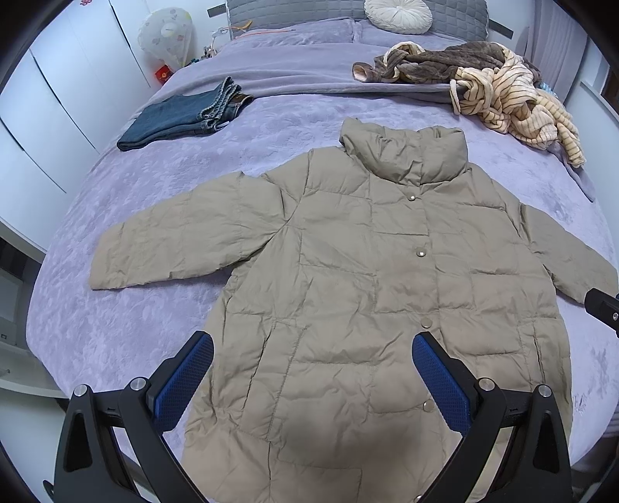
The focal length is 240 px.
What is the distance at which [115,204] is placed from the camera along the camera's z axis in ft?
1.370

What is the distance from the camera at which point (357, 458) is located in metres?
0.191

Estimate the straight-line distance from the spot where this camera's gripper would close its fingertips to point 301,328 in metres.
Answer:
0.148

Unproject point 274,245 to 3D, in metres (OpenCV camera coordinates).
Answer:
(-0.051, -0.024, 0.316)

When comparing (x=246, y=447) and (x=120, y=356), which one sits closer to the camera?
(x=246, y=447)

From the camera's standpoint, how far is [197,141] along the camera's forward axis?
47.0cm

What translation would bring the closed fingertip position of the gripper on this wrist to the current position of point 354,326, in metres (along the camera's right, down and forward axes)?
(0.048, 0.036, 0.132)

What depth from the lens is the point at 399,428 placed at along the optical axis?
20.2 centimetres

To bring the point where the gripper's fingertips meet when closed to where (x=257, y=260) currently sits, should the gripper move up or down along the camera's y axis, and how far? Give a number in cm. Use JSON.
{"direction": "up", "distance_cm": 4.0}

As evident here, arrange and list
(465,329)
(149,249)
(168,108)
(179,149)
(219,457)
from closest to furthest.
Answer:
(219,457) → (465,329) → (149,249) → (179,149) → (168,108)

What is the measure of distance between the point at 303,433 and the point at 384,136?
460mm

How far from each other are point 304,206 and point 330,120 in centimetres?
26.7

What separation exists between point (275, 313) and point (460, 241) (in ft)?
0.925

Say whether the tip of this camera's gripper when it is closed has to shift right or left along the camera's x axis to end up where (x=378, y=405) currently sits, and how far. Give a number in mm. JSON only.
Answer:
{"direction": "right", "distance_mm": 72}

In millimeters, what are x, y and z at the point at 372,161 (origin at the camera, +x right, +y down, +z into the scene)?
(97, -165, 350)

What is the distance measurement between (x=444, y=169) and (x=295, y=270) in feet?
0.965

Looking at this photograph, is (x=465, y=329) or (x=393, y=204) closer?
(x=465, y=329)

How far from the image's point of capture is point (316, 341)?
261 millimetres

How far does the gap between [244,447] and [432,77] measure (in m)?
0.792

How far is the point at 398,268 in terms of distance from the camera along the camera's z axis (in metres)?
0.293

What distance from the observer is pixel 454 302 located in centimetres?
26.7

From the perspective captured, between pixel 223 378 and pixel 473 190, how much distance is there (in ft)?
1.527

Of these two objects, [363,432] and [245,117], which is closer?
[363,432]

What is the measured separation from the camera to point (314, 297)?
0.288 metres

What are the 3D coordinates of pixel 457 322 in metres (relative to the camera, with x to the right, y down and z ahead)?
(0.183, 0.073, 0.254)

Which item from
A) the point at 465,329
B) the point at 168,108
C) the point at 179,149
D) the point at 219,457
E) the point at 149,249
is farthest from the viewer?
the point at 168,108

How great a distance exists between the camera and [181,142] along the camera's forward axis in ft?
1.584
